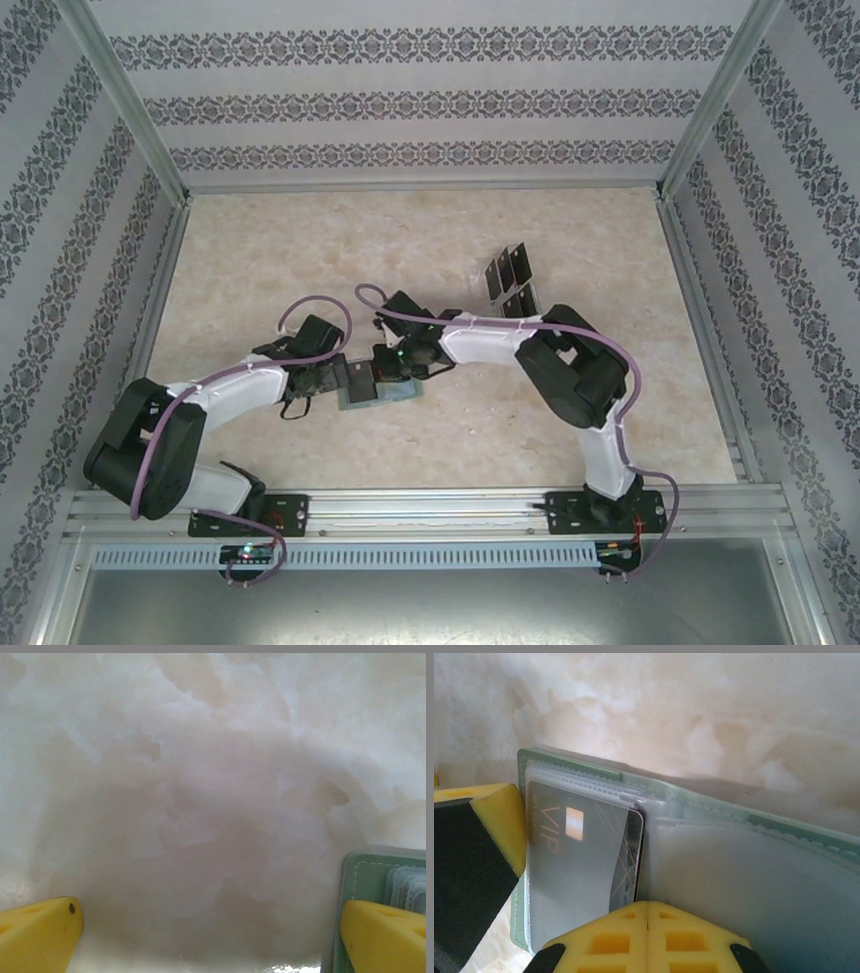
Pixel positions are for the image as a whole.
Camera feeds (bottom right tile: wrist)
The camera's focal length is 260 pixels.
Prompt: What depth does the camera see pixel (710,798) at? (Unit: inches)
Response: Around 3.0 inches.

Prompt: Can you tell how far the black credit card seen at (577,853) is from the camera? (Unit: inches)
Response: Around 4.1 inches.

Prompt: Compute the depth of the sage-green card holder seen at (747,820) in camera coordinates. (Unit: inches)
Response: Around 2.8 inches.

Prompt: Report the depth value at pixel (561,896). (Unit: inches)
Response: Around 4.5 inches.

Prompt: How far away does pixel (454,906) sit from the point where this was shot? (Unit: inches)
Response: Around 3.2 inches.

